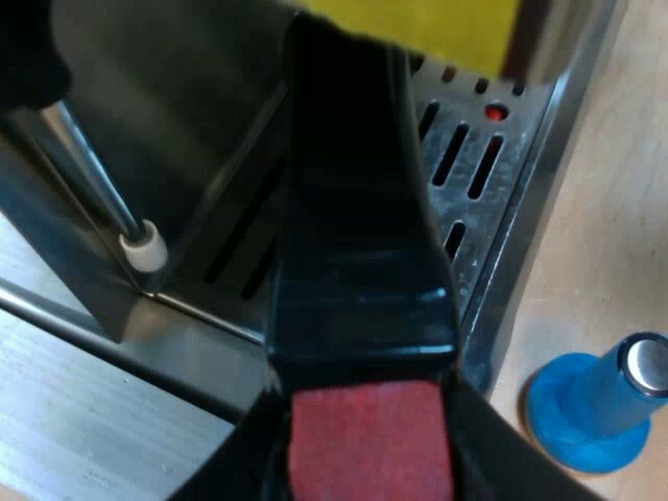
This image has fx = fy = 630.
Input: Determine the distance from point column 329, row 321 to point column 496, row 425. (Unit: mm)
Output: Looks like 28 millimetres.
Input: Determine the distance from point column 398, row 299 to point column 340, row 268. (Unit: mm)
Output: Looks like 10 millimetres.
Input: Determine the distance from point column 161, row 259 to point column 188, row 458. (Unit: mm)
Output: Looks like 69 millimetres.
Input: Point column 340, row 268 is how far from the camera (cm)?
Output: I'd say 9.1 centimetres.
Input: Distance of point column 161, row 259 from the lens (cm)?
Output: Estimated at 22.5 centimetres.
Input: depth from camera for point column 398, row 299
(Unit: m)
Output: Approximately 0.088 metres.
